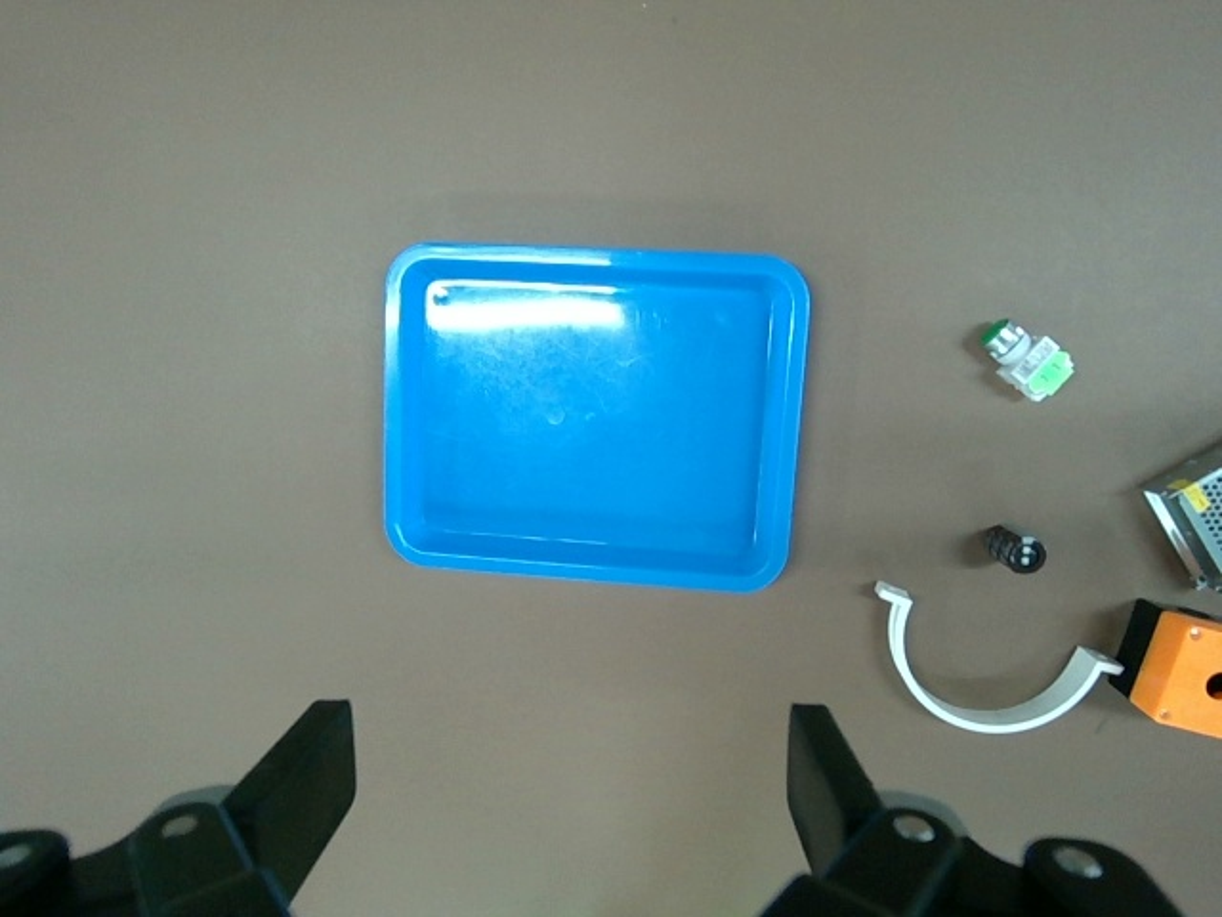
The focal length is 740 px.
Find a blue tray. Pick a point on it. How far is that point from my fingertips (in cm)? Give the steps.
Where the fingertips would meet: at (570, 746), depth ≈ 16.4 cm
Blue tray: at (596, 405), depth ≈ 61.5 cm
Ahead = object depth − fingertip depth = 61.5 − 16.4 = 45.1 cm
Right of the fingertips ≈ -0.7 cm
Down from the fingertips ≈ -11.3 cm
Total distance = √(ahead² + right² + down²) = √(45.1² + (-0.7)² + (-11.3)²) = 46.5 cm
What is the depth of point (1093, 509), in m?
0.589
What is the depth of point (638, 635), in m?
0.642
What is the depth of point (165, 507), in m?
0.669
